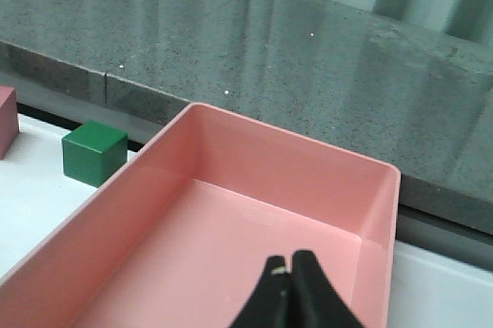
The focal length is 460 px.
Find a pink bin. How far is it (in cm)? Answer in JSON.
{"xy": [113, 307], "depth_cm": 39.1}
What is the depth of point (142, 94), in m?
0.533
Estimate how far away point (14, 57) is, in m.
0.549
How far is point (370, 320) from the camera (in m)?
0.347
